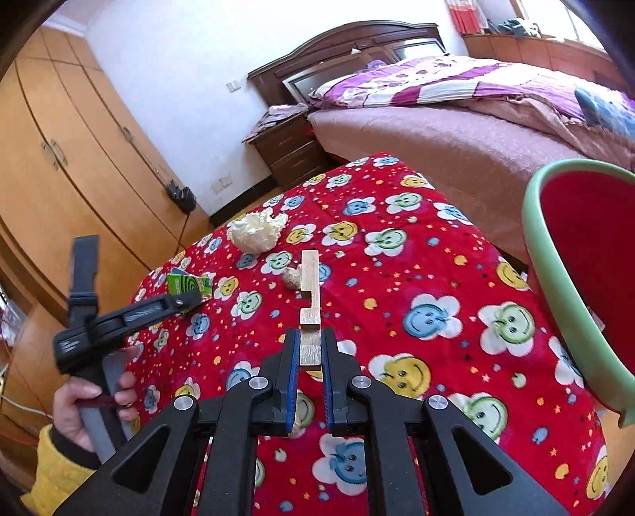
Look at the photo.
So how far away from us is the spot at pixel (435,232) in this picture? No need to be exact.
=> 18 cm
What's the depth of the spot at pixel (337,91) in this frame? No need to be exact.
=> 122 cm
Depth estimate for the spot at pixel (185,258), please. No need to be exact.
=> 40 cm
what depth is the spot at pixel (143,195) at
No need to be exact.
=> 103 cm
